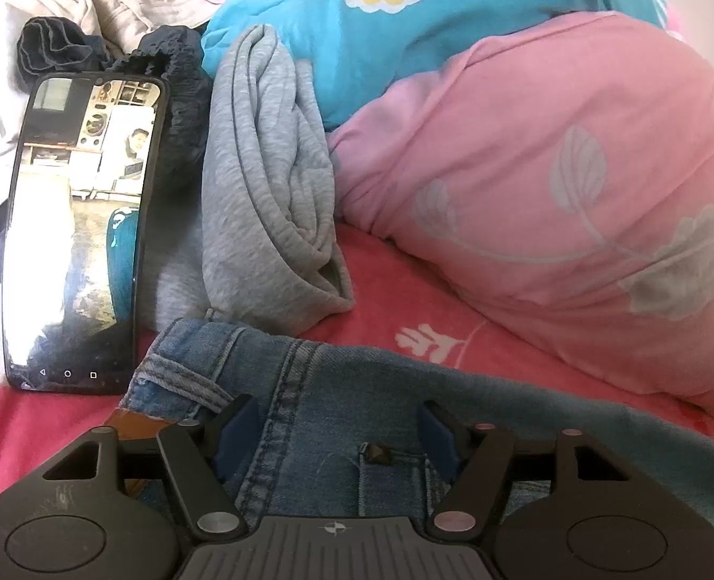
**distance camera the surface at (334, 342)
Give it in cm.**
Maybe 22.6 cm.

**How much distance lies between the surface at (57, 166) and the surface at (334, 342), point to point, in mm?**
Approximately 176 mm.

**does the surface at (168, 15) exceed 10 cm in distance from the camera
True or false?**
true

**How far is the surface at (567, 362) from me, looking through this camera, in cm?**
It's 27.6 cm away.

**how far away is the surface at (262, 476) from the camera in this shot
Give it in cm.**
Roughly 11.9 cm from the viewpoint.

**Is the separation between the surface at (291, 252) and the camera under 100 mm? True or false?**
false

